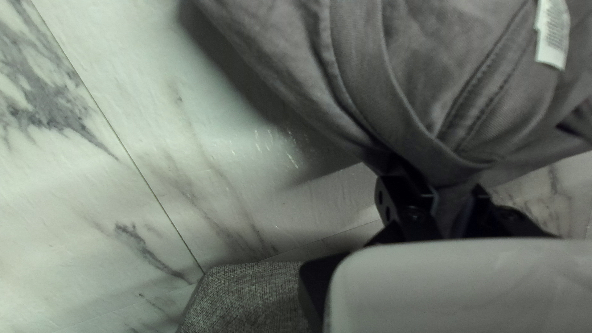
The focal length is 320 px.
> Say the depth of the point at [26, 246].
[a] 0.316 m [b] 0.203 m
[b] 0.203 m
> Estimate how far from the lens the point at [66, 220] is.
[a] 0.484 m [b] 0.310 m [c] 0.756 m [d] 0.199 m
[d] 0.199 m
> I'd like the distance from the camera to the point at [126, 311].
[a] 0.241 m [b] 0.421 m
[a] 0.241 m
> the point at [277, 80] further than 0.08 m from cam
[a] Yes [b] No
[a] Yes
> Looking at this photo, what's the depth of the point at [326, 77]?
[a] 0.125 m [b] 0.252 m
[a] 0.125 m
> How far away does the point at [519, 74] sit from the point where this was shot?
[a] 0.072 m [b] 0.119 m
[b] 0.119 m
